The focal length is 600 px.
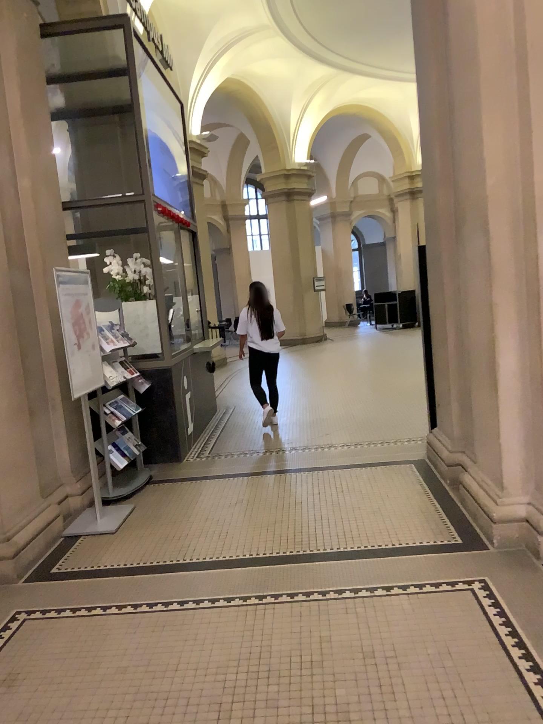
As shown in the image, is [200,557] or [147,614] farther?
[200,557]

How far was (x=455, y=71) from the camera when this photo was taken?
11.5ft

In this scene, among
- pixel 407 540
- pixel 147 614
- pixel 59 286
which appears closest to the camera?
pixel 147 614

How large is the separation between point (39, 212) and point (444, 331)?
3.12 meters

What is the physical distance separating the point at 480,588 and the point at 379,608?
1.70ft

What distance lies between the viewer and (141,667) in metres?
2.54

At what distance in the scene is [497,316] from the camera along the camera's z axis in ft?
10.7

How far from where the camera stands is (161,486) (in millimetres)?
4926

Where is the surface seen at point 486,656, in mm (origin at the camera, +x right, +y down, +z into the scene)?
(857, 1187, 2410)

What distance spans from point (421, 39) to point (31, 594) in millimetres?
4533

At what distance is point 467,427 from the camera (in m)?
4.17

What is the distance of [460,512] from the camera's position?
3.89 meters

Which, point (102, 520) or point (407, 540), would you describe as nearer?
point (407, 540)

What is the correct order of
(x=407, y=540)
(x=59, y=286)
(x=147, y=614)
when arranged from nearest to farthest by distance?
(x=147, y=614) → (x=407, y=540) → (x=59, y=286)

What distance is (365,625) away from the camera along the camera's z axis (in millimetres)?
2699

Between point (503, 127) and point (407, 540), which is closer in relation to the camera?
point (503, 127)

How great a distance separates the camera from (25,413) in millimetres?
4012

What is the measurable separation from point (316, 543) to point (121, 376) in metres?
2.16

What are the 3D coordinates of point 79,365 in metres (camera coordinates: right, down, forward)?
(-1.33, 0.03, 4.14)

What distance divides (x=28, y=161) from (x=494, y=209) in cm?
323

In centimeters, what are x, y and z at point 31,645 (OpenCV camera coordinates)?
(-112, 133, 280)

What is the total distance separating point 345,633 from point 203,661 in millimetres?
623

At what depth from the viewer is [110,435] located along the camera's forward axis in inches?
184
